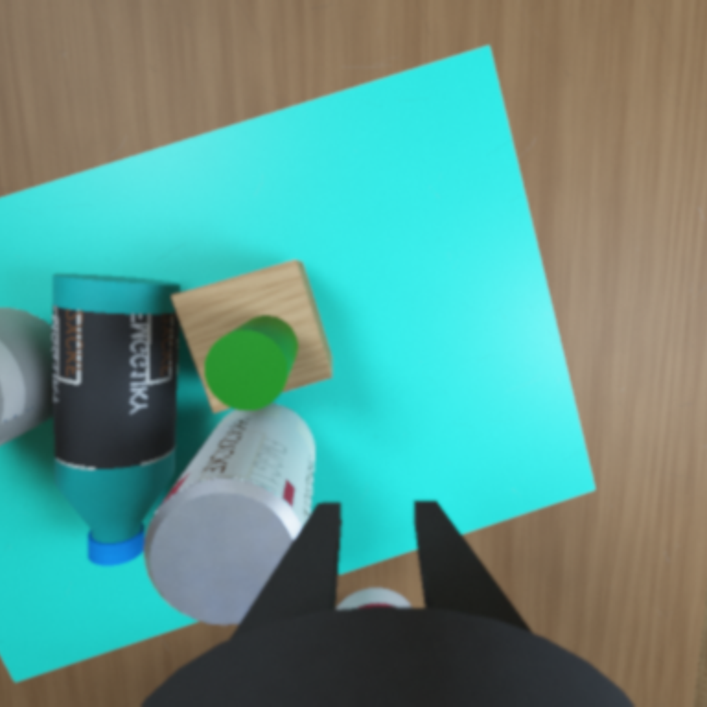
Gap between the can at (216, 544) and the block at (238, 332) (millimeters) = 13
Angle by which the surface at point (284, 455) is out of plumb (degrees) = 0
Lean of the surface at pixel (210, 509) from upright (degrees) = 90
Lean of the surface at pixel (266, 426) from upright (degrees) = 0
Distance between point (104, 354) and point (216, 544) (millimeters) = 112
